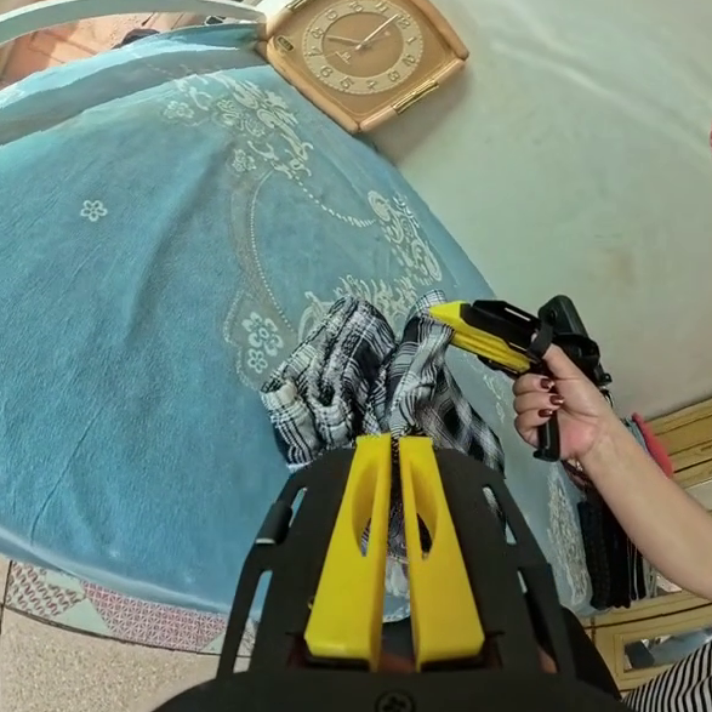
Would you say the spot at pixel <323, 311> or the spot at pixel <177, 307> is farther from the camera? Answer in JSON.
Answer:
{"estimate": "spot at pixel <323, 311>"}
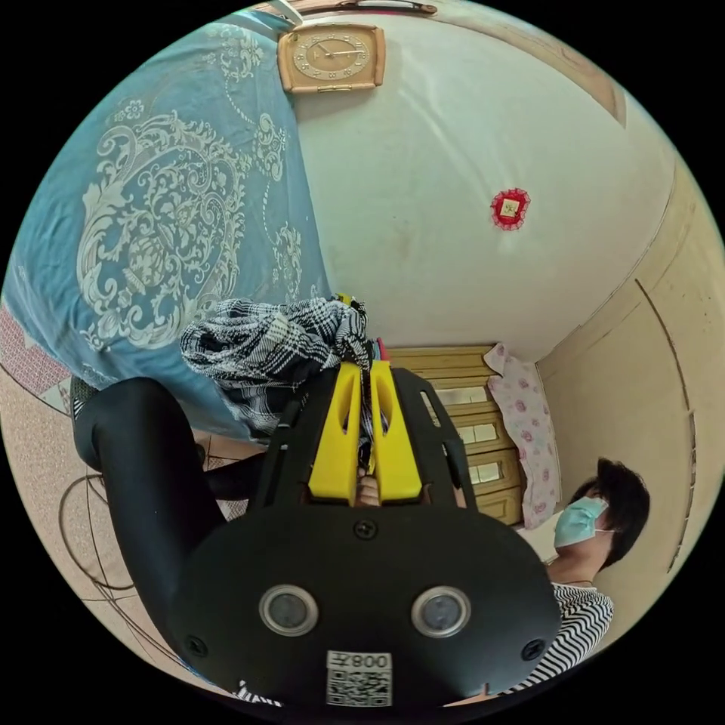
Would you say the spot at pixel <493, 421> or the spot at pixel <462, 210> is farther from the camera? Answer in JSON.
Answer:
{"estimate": "spot at pixel <493, 421>"}
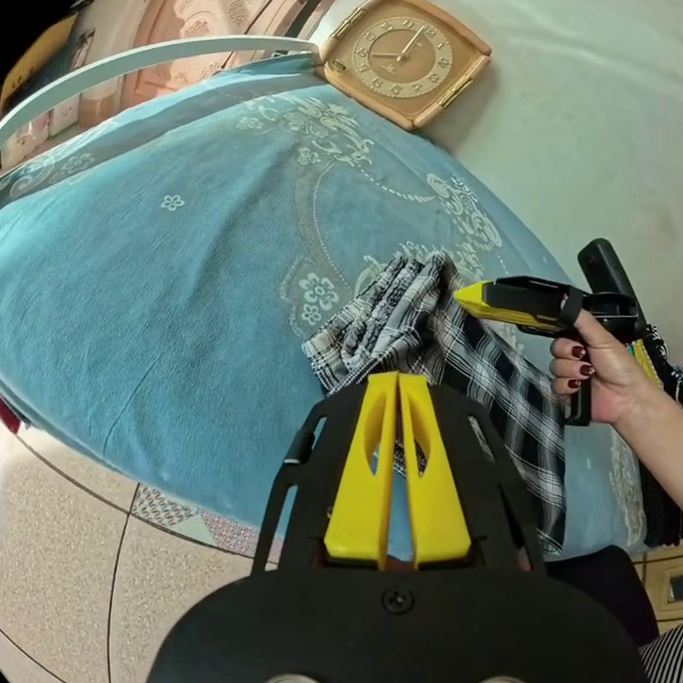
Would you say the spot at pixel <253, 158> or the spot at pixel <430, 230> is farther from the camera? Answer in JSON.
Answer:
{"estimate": "spot at pixel <430, 230>"}
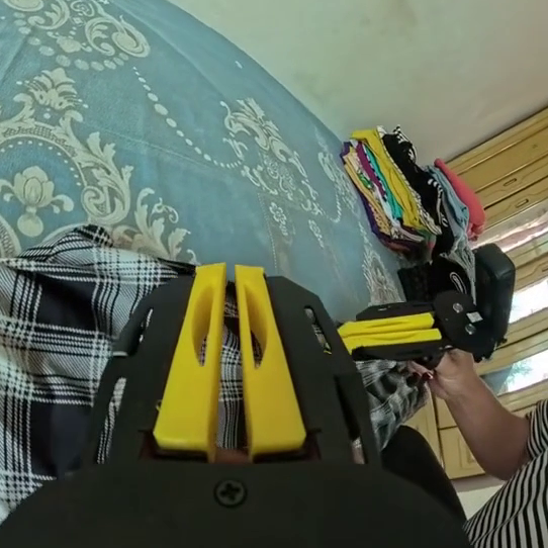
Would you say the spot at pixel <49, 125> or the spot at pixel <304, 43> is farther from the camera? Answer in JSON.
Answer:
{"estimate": "spot at pixel <304, 43>"}
